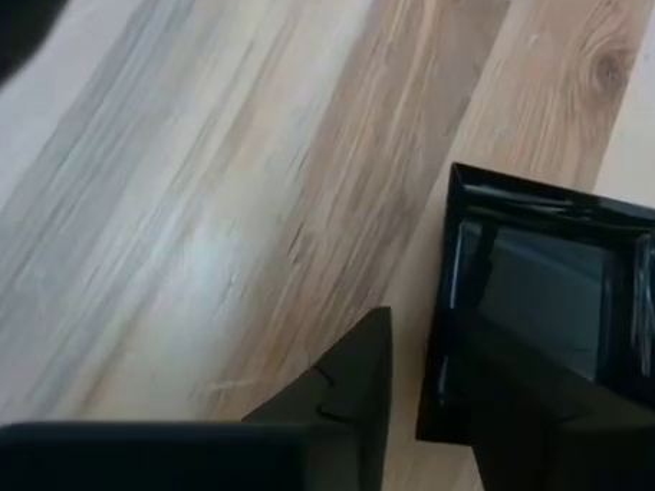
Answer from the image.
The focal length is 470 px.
estimated depth of the spot at <295, 104> - 0.119 metres
distance from camera to the spot at <437, 330> - 0.104 metres
nearer of the spot at <22, 343> and the spot at <523, 48> - the spot at <22, 343>
